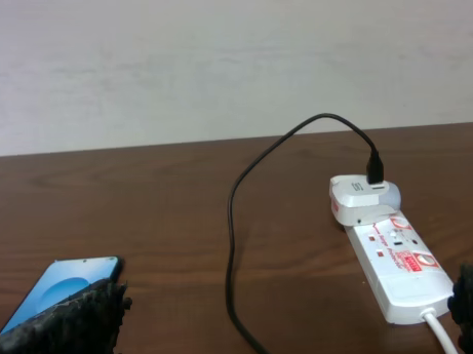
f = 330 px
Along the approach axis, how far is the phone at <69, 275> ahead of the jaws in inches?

7.4 inches.

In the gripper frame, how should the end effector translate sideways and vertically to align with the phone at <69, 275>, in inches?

Left: 8.2 inches, down: 5.9 inches.

